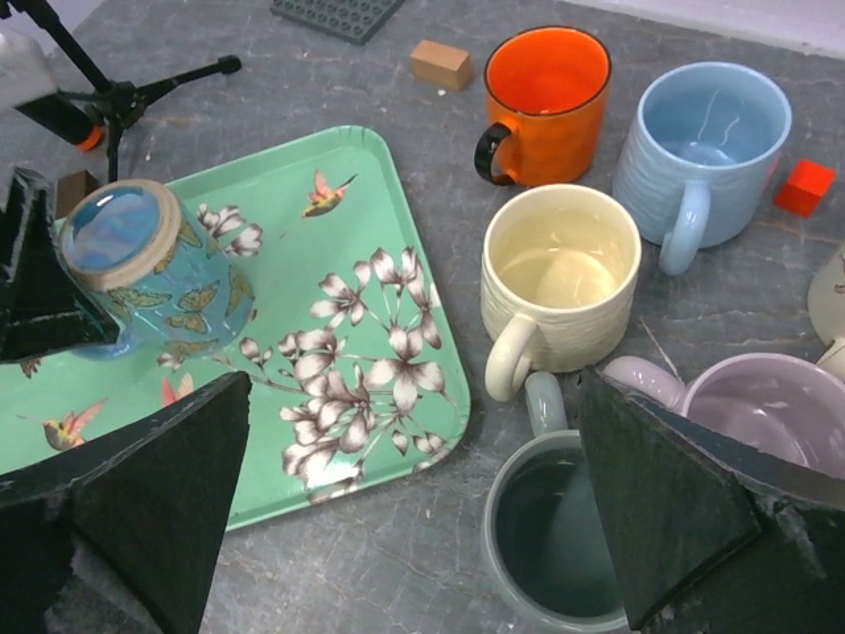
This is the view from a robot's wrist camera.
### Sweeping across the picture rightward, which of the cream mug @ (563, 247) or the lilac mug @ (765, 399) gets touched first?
the cream mug

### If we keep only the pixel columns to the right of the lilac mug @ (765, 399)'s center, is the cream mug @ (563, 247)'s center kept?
no

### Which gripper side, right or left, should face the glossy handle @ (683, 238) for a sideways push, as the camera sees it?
right

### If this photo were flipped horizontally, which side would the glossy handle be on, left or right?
left

